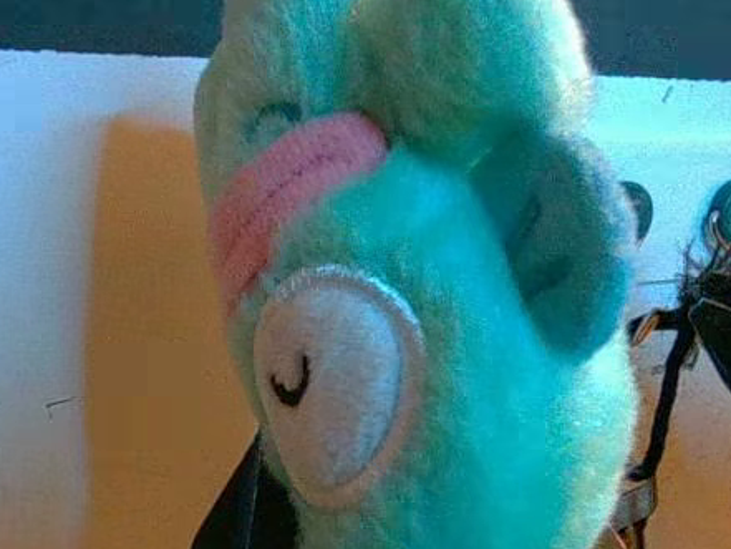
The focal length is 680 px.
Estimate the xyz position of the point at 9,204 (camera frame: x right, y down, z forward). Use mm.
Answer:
(-64, -13, 117)

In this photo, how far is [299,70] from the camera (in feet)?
0.237

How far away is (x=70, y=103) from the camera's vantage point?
4.70 inches

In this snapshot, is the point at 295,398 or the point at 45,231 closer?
the point at 295,398

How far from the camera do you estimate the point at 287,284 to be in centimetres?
6.3

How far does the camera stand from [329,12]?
2.84 inches

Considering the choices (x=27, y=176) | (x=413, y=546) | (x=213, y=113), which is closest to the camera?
(x=413, y=546)

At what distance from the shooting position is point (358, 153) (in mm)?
68

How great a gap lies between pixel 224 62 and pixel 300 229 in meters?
0.024

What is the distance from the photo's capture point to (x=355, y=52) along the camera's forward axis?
0.071 metres

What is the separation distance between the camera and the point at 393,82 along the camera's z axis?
0.220 ft

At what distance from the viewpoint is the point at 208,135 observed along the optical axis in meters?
0.079

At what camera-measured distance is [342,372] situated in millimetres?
60

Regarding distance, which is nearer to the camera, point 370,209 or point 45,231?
point 370,209

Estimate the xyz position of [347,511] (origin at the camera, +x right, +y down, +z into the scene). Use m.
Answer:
(-0.002, 0.021, 0.060)

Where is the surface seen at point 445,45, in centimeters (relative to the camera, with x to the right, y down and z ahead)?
(0.7, -2.1, 6.3)

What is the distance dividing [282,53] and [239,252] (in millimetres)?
22

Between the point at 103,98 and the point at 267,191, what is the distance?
6.8cm

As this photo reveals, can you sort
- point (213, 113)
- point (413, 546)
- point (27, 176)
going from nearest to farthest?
1. point (413, 546)
2. point (213, 113)
3. point (27, 176)

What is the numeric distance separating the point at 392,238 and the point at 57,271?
8.3 cm

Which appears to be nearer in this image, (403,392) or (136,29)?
(403,392)
